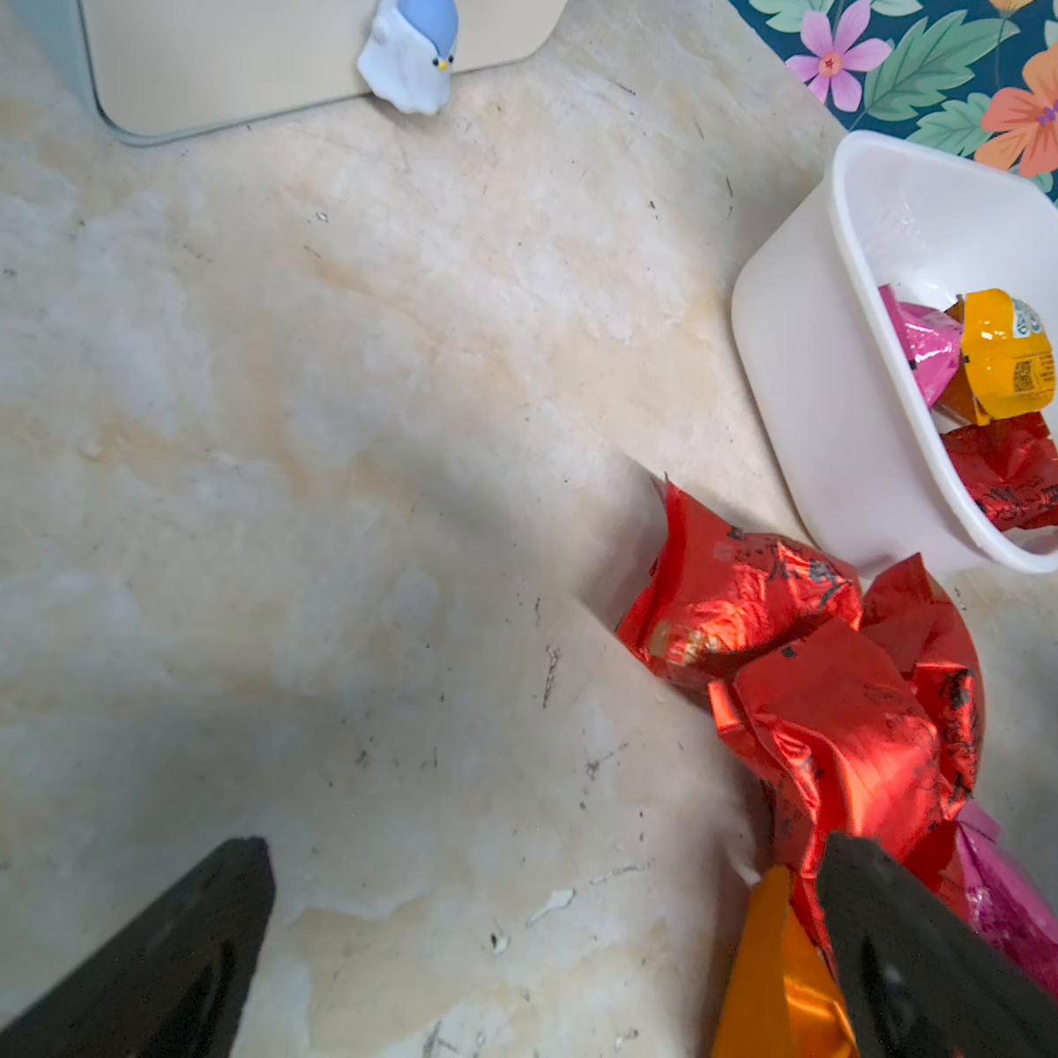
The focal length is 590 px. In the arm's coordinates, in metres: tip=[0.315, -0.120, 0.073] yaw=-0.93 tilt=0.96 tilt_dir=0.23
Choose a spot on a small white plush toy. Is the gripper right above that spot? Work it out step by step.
Small white plush toy: at (406, 56)
Where the gripper would land: (437, 838)
Error right in the picture ≈ -0.037 m
Error up in the picture ≈ 0.195 m
Picture right, in the arm's axes = (cos(yaw), sin(yaw)) = (cos(-0.93), sin(-0.93)) = (0.598, -0.802)
Picture up, in the arm's axes = (-sin(yaw), cos(yaw)) = (0.802, 0.598)
Move = error right * picture right + error up * picture up = -0.037 * (0.598, -0.802) + 0.195 * (0.802, 0.598) = (0.134, 0.146) m
New position = tip + move = (0.315, -0.120) + (0.134, 0.146) = (0.449, 0.026) m
Distance to move = sqrt(0.134^2 + 0.146^2) = 0.198 m
Lined up (within 0.02 m)? 0.198 >= 0.02, so no
